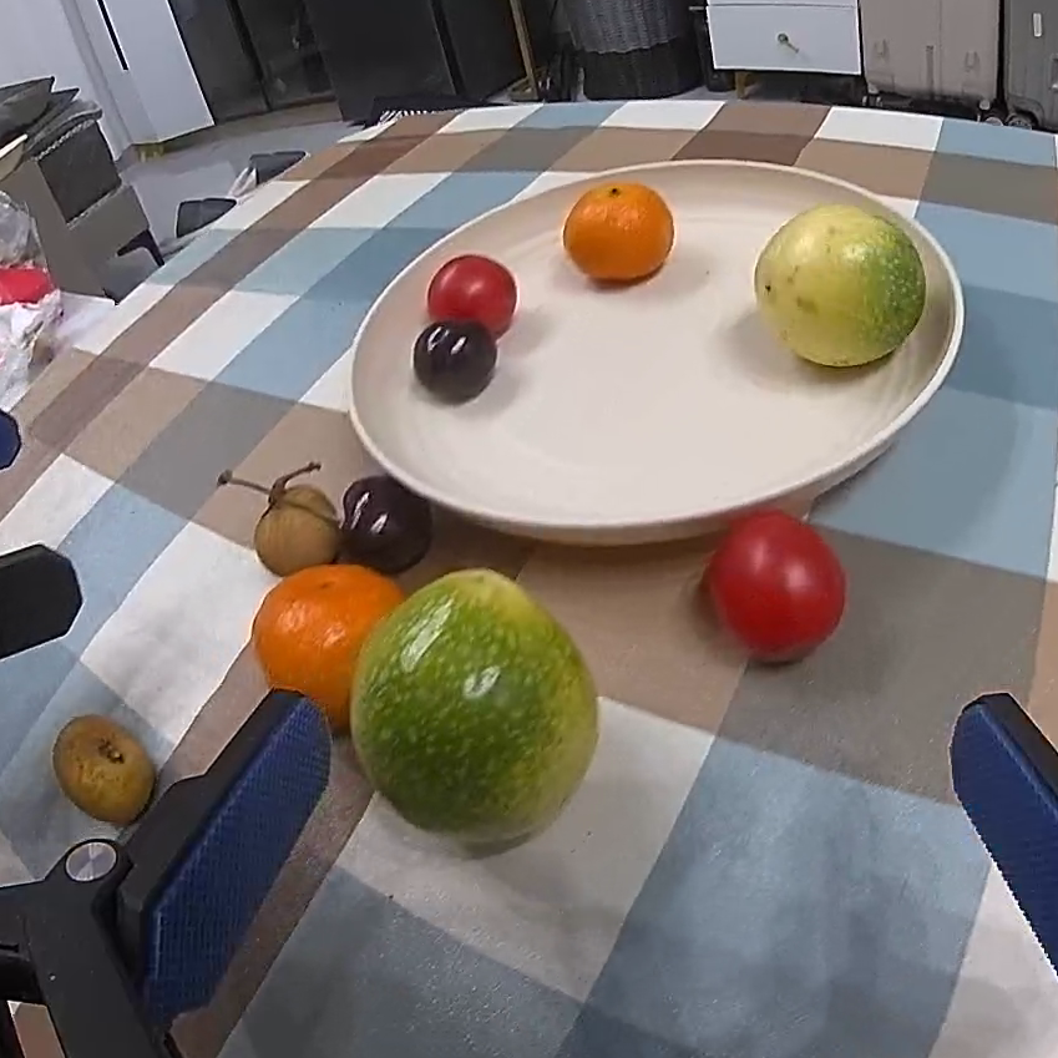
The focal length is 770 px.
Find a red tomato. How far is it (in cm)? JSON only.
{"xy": [775, 582], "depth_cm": 17.0}
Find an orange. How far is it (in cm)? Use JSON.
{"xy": [324, 638], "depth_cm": 16.7}
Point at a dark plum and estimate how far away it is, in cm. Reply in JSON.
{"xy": [386, 520], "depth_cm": 21.4}
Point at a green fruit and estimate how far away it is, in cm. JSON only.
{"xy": [476, 707], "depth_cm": 13.3}
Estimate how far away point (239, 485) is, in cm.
26.7
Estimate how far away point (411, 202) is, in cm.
42.1
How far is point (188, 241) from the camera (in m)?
1.694
